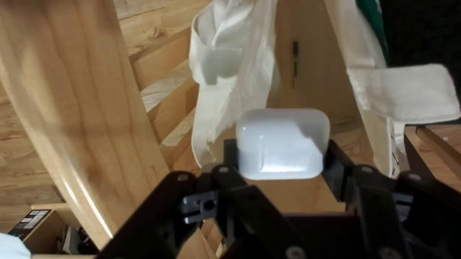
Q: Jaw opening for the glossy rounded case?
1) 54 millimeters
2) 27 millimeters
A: 1) 54 millimeters
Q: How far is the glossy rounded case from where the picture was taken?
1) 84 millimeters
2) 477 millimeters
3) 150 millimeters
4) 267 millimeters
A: 3) 150 millimeters
